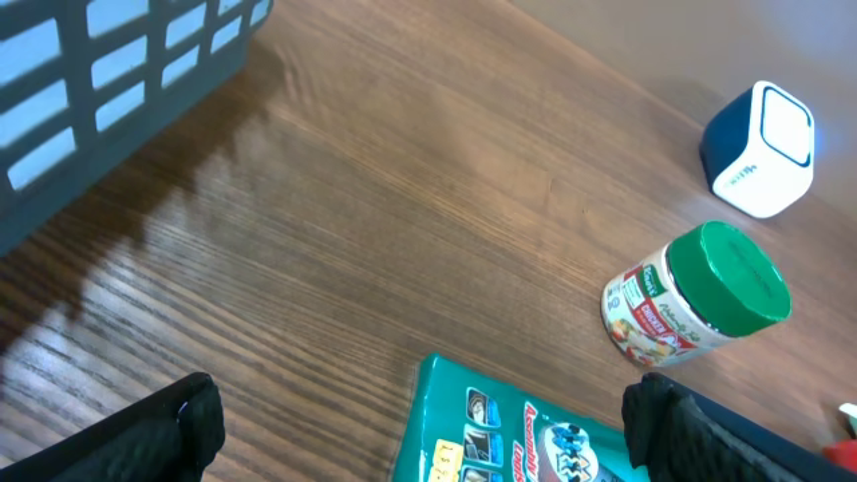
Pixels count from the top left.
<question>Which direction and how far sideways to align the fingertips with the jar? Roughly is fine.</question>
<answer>15cm to the right</answer>
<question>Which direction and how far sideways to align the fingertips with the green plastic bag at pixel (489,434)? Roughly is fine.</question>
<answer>3cm to the right</answer>
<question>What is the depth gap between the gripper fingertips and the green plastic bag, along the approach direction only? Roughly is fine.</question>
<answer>roughly 7cm</answer>
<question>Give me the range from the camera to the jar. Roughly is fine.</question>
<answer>roughly 24cm</answer>
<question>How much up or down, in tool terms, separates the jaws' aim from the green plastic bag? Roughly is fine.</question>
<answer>10cm down</answer>
